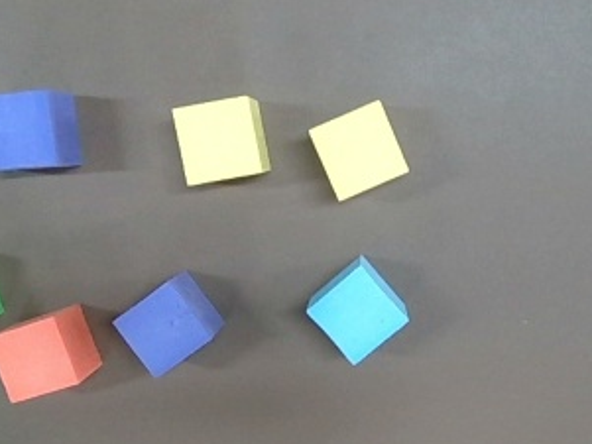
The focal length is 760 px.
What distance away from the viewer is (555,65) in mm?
636

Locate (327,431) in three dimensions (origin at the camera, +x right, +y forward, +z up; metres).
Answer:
(0.029, 0.684, -0.192)

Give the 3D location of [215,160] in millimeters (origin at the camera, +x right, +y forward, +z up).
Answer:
(-62, 608, 47)

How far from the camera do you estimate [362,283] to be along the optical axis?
61.1cm

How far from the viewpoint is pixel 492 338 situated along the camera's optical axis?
0.662m

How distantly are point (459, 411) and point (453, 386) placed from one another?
0.025 m

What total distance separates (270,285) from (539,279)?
0.237 meters

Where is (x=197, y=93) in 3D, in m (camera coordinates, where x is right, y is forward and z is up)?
(-0.082, 0.666, 0.108)

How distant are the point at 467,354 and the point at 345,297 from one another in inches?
5.38

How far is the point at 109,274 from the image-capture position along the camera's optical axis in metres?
0.689

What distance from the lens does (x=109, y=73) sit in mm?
671

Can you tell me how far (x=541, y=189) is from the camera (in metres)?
0.646

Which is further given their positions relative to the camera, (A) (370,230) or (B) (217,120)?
(A) (370,230)

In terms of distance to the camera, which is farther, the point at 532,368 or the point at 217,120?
the point at 532,368

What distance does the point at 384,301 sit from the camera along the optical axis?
0.610 metres

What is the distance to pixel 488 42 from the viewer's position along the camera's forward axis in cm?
63.9

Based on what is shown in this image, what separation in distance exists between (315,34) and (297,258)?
19.0 centimetres

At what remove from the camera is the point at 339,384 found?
67.9cm

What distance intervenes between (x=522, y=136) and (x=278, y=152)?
20.8 cm

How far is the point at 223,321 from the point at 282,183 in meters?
0.132
